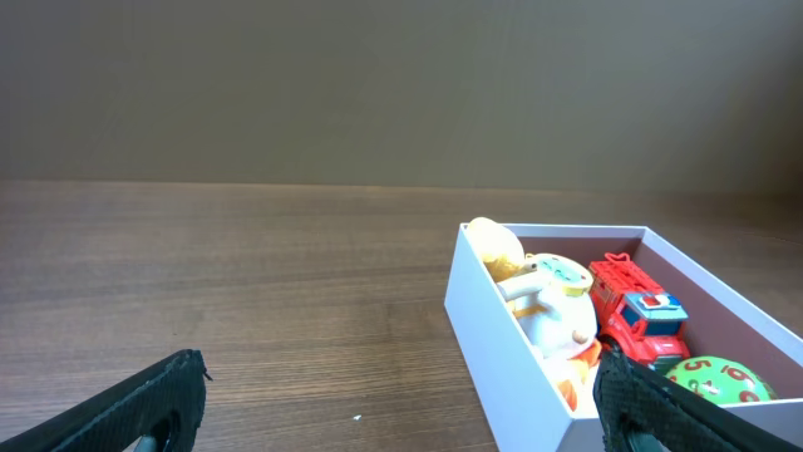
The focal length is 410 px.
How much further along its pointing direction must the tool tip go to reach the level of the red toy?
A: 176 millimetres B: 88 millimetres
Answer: A
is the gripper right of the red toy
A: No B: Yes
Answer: A
